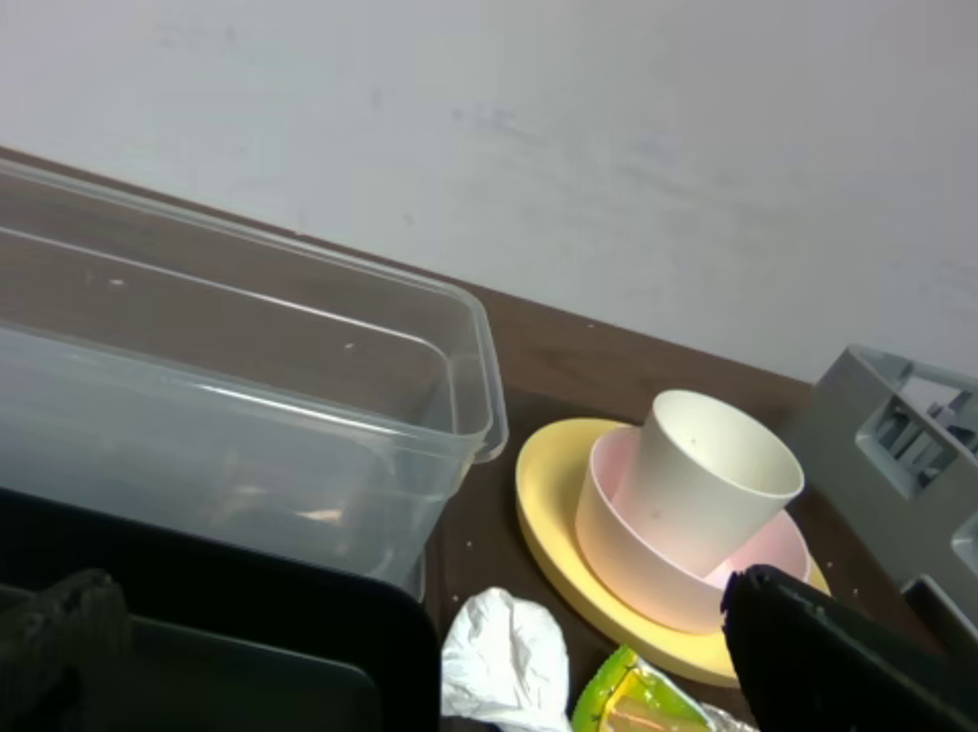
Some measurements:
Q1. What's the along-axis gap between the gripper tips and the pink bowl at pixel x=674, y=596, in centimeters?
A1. 15.6 centimeters.

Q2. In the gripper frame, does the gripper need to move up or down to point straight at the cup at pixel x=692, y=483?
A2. Down.

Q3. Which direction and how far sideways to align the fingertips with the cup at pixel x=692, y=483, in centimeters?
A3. 12.1 centimeters to the right.

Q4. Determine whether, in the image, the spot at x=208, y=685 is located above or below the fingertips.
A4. Below.

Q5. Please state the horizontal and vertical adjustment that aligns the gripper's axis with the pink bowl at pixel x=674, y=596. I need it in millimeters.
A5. 116 millimeters to the right; 155 millimeters down.

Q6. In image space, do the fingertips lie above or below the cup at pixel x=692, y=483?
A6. Below.

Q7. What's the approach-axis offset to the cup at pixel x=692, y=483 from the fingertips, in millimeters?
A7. 174 millimeters.

